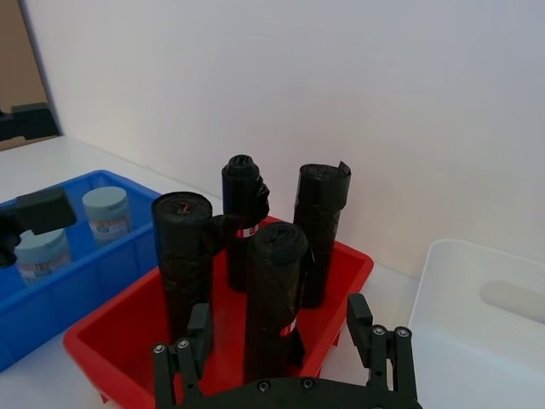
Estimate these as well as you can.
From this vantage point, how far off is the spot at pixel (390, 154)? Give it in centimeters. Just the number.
38.6
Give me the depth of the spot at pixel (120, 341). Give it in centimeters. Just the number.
29.4
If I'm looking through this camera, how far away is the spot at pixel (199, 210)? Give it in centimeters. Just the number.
24.9
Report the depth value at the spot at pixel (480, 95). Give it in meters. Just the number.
0.316
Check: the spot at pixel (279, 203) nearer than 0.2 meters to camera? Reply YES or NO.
NO
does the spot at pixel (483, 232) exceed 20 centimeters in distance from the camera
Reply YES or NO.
YES
